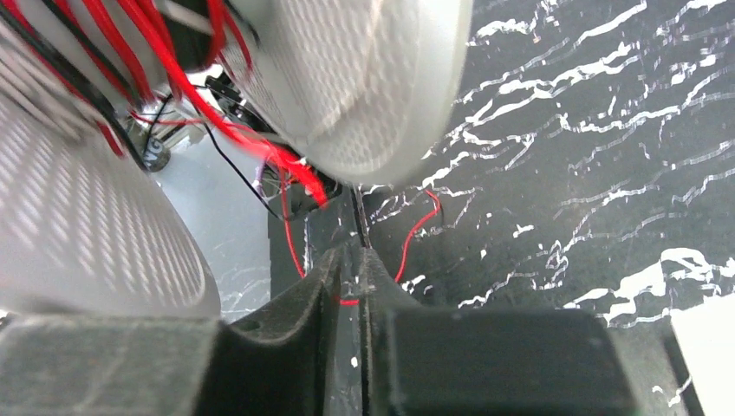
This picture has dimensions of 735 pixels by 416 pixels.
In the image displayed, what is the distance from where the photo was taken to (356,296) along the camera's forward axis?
34.9cm

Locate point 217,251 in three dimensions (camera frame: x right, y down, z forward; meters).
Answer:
(-0.208, 0.055, 0.515)

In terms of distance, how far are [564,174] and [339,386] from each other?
0.25m

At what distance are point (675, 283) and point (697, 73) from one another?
168mm

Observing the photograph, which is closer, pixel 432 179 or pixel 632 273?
pixel 632 273

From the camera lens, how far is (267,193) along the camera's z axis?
51.7 cm

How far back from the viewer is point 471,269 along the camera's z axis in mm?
298

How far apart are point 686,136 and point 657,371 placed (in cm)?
16.3

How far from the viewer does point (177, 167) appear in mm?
747

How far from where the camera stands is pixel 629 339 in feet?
0.72

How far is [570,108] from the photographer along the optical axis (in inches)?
12.65

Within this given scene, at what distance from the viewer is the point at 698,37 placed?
0.29 m

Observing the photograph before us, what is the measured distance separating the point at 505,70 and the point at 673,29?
0.445 ft

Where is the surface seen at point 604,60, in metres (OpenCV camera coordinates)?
(0.207, -0.133, 0.326)

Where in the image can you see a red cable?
(405, 254)

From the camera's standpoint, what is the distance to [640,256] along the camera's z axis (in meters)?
0.24

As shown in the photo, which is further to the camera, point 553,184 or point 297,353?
point 553,184

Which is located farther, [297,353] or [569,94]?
[569,94]
